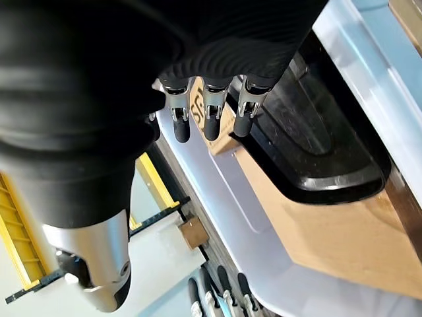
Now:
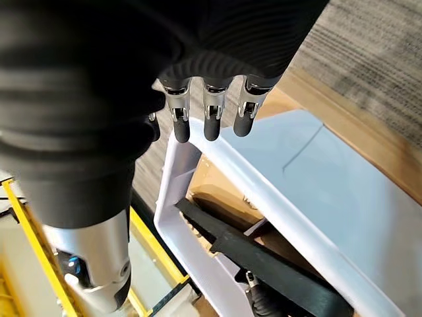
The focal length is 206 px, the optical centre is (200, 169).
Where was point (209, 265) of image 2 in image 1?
[207, 167]
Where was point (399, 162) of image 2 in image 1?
out of view
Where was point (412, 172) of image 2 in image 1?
out of view
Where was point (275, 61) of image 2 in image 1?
on the gripper
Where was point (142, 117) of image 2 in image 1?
on the gripper
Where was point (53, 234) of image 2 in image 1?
on the gripper
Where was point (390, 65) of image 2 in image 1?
out of view
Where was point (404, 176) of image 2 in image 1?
out of view
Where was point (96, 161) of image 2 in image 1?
on the gripper
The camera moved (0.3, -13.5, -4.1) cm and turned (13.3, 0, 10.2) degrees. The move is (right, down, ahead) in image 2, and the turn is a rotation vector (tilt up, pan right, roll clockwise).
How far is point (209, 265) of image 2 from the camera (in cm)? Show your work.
Match in image 1: (207, 167)
Lens distortion: small
Without the rotation = (207, 167) rotated by (-13.3, 0, -10.2) degrees = (211, 214)
Shift in y = 214 - 265 = -51 px
Pixels from centre = 214 - 169 = 45 px
Depth = (focal length * move down - pixels from centre * move ahead) / shift = (206 * (-13.5) - 45 * (-4.1)) / (-51) = (-2781 - (-184.5)) / (-51) = -2596.5 / (-51) = 50.9 cm
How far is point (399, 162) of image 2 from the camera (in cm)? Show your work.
Match in image 1: out of view, so can't triangulate
Estimated depth: about 40.1 cm
